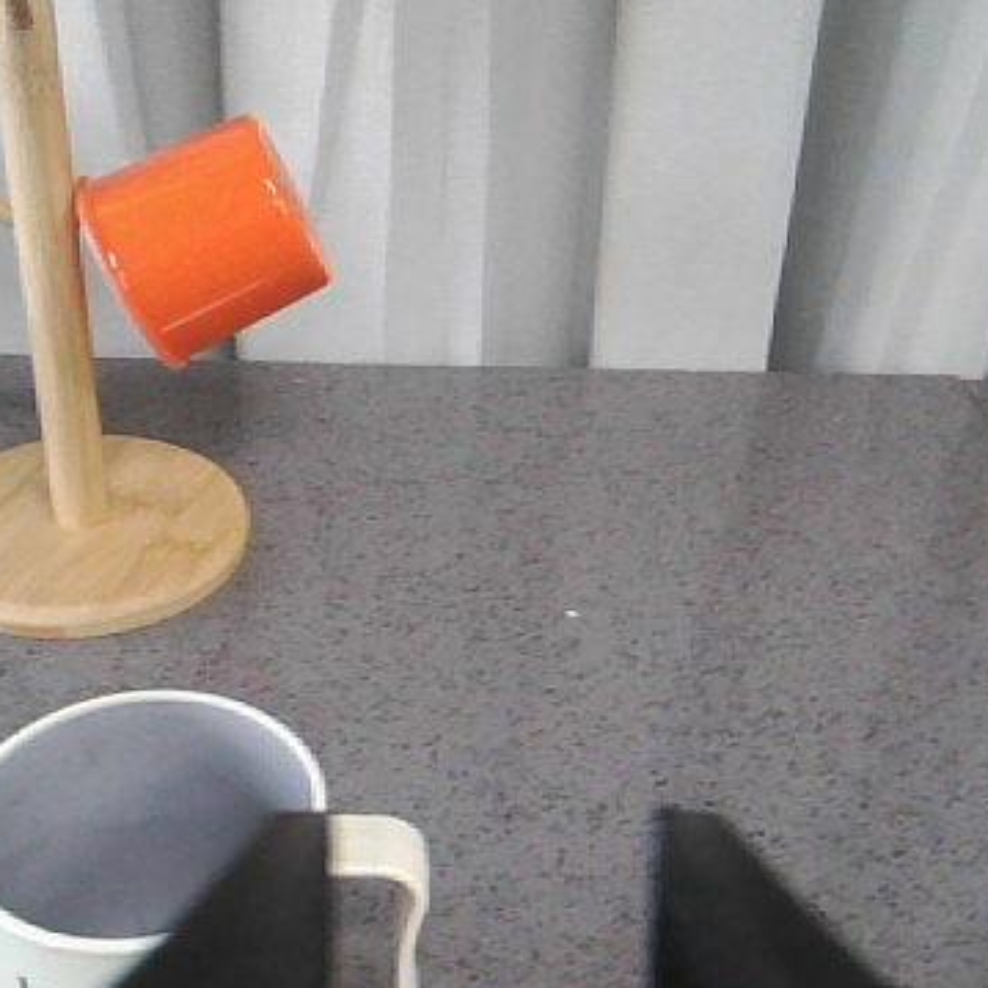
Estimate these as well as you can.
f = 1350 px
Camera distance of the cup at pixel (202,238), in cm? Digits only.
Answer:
47.0
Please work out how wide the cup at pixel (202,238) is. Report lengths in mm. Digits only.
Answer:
70
